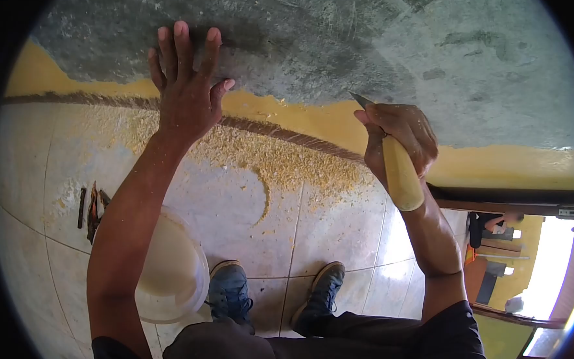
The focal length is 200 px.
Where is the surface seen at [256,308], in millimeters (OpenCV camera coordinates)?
(-92, 371, 487)

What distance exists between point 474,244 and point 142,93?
259.5 cm

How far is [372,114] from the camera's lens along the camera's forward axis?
0.178m

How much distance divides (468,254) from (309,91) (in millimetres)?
2607

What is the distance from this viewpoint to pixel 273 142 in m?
0.519

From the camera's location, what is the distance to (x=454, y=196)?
709 mm

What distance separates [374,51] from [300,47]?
72 mm

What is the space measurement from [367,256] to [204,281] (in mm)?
614

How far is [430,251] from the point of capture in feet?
0.772

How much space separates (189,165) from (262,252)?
0.288 metres

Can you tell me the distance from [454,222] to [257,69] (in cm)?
170.1

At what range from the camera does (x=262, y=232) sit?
19.89 inches

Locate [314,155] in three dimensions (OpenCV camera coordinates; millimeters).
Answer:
(80, -71, 574)

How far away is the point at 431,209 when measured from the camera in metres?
0.219

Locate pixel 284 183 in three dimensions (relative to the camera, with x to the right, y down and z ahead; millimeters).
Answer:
(-6, 11, 534)

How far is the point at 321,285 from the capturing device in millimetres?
539

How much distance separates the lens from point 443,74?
0.137m

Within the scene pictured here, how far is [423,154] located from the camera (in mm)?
151
